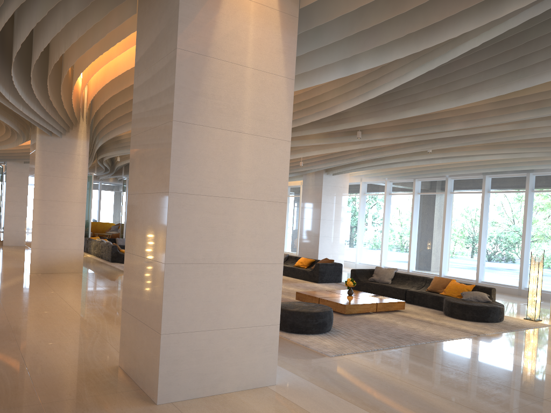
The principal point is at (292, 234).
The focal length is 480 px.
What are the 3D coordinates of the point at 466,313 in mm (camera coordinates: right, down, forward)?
(3320, 1510, 9093)

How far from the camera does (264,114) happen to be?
15.3ft

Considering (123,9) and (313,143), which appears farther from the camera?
(313,143)

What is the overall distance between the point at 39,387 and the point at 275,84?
365cm

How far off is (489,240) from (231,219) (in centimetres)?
1214

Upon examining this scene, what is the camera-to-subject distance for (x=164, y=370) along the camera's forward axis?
4.22 metres

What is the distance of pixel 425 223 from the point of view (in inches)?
657

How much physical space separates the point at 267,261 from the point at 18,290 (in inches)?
282

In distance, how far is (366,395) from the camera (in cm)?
477

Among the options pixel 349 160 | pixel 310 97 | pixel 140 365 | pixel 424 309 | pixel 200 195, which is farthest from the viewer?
pixel 349 160

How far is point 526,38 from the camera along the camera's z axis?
5.28m

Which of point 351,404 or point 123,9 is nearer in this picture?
point 351,404

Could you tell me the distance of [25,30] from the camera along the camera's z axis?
5.46 m

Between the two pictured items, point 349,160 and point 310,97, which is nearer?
point 310,97

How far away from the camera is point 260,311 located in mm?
4755

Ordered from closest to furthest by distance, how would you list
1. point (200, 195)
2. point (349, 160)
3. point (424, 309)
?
1. point (200, 195)
2. point (424, 309)
3. point (349, 160)

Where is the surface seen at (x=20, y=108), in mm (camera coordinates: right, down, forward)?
(-5154, -2374, 9048)

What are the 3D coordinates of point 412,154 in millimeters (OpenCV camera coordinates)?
(3100, -2060, 12285)

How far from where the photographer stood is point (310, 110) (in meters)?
8.31

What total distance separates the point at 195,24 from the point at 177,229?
1.82 m

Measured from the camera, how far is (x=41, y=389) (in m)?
4.41

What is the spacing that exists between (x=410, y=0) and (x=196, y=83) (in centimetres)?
207

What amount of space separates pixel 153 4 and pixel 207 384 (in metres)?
3.74
